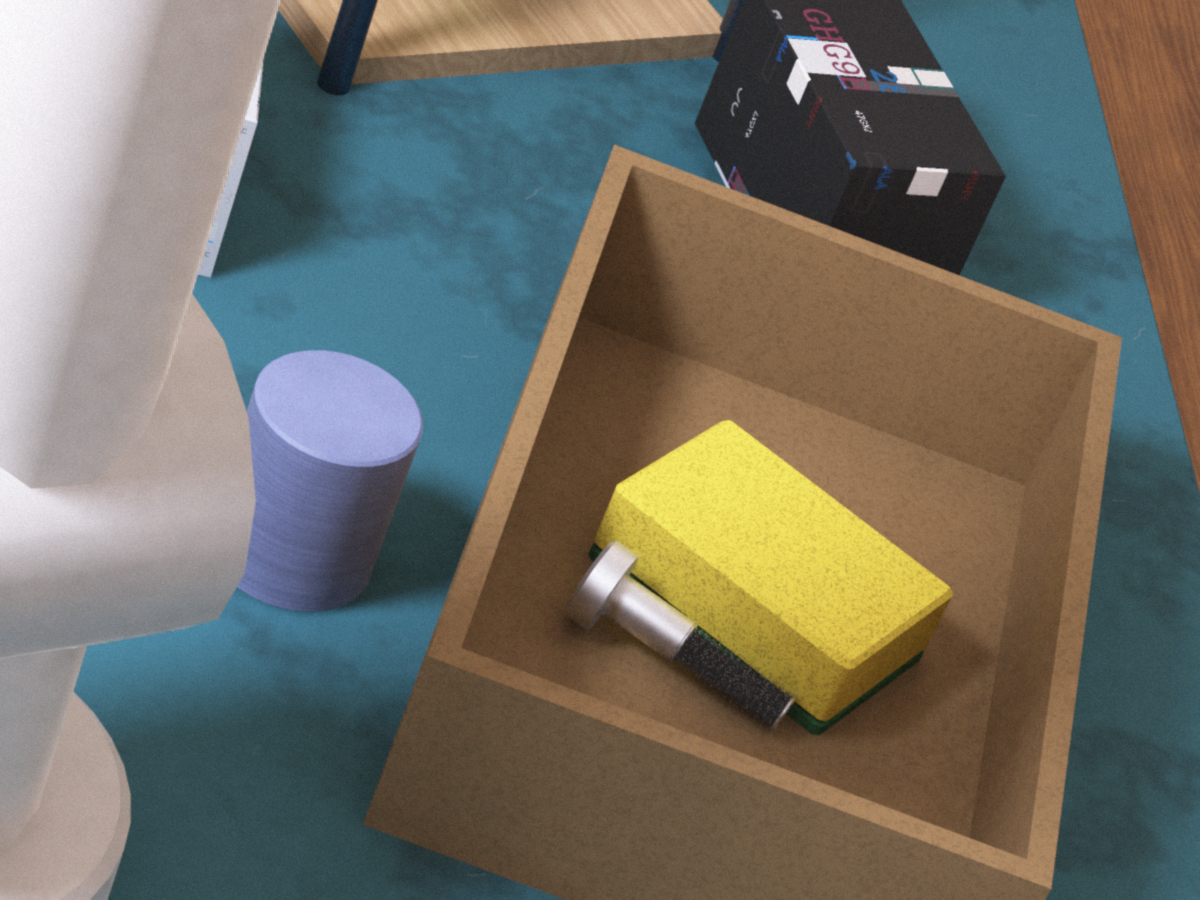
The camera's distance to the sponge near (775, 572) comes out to 118.8 centimeters.
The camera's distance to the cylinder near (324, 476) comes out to 111.9 centimeters.
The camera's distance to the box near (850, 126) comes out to 134.6 centimeters.
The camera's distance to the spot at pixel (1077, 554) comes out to 118.4 centimeters.
